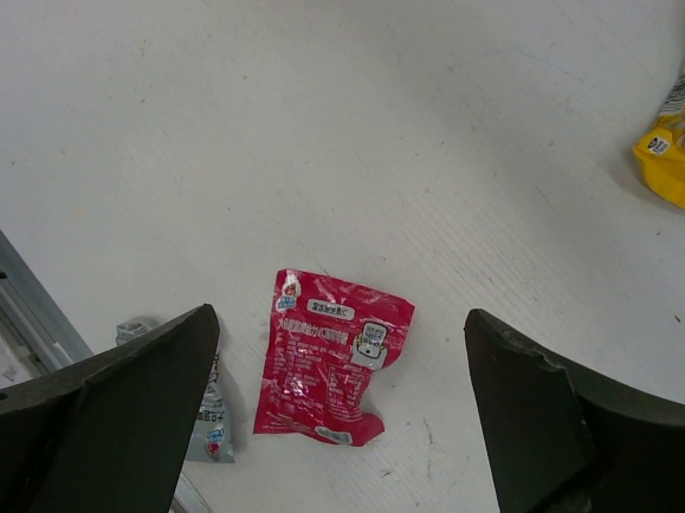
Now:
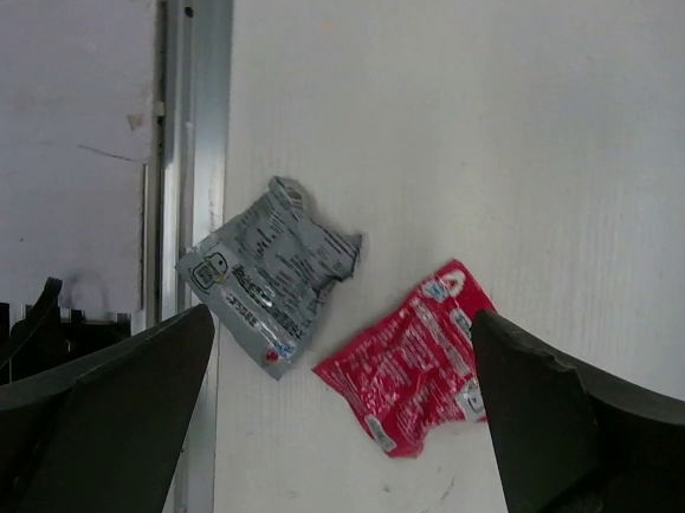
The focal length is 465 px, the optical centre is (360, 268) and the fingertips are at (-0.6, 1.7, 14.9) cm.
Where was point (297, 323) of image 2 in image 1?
[211, 409]
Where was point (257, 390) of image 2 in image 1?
[232, 483]
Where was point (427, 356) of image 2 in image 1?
[313, 350]
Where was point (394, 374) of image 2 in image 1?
[305, 383]
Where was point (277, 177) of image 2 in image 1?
[119, 326]
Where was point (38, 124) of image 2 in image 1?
out of view
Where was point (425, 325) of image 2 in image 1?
[297, 332]
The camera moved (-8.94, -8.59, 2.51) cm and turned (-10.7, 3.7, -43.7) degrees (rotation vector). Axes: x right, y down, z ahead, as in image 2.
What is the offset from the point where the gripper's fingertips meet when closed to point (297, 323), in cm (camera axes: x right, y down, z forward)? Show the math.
In image 1: (211, 409)
Lens distortion: small
Corrected for the turn = (211, 409) rotated by (10.7, -3.7, 43.7) degrees = (156, 176)
Disparity in y = 176 - 323 = -147 px
Pixels from centre = 176 - 268 = -92 px
Depth = (focal length × move down - pixels from centre × move ahead) / disparity = (465 × (-8.59) - (-92) × 2.51) / (-147) = (-3994.35 - (-230.92)) / (-147) = -3763.43 / (-147) = 25.6 cm
Right of the camera = (x - centre x) × depth / focal length = (297 - 360) × 25.6 / 465 = -3.5 cm
Down from the camera = (y - centre y) × depth / focal length = (323 - 268) × 25.6 / 465 = 3.0 cm
From the fingertips = (right, down, depth) - fingertips = (-3.5, 3.0, 25.6) - (-0.6, 1.7, 14.9) = (-2.9, 1.3, 10.7) cm
Would closing now pinch that exact spot? no
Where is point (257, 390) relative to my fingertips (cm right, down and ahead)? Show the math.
In image 1: (232, 483)
Lens distortion: small
Corrected for the turn = (232, 483) rotated by (10.7, -3.7, 43.7) degrees = (126, 244)
Disparity in y = 244 - 390 = -146 px
Pixels from centre = 244 - 268 = -24 px
Depth = (focal length × move down - pixels from centre × move ahead) / disparity = (465 × (-8.59) - (-24) × 2.51) / (-146) = (-3994.35 - (-60.24)) / (-146) = -3934.11 / (-146) = 26.9 cm
Right of the camera = (x - centre x) × depth / focal length = (257 - 360) × 26.9 / 465 = -6.0 cm
Down from the camera = (y - centre y) × depth / focal length = (390 - 268) × 26.9 / 465 = 7.1 cm
From the fingertips = (right, down, depth) - fingertips = (-6.0, 7.1, 26.9) - (-0.6, 1.7, 14.9) = (-5.4, 5.4, 12.0) cm
Would closing now pinch that exact spot? no
